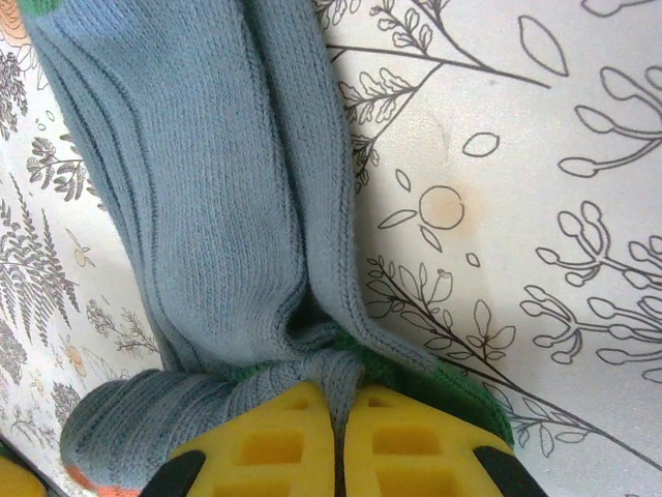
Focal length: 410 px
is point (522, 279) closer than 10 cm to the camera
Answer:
yes
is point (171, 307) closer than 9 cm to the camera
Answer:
no
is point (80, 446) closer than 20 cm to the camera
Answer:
yes
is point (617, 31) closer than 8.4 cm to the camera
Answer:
yes
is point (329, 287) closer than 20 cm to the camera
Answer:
yes
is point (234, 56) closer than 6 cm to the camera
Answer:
no
